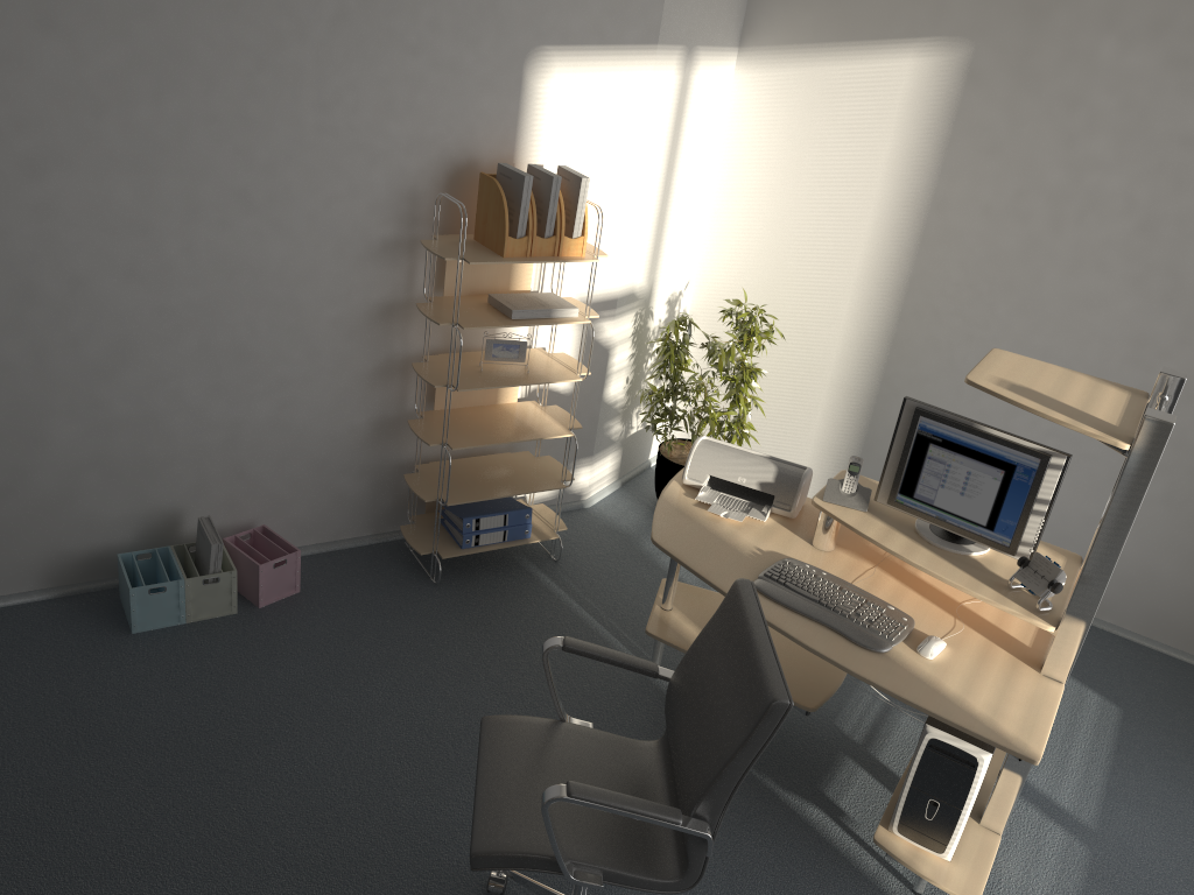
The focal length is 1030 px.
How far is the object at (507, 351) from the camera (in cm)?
412.2
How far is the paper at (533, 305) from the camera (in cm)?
410.4
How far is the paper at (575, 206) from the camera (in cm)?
400.7
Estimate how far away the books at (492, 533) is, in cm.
446.1
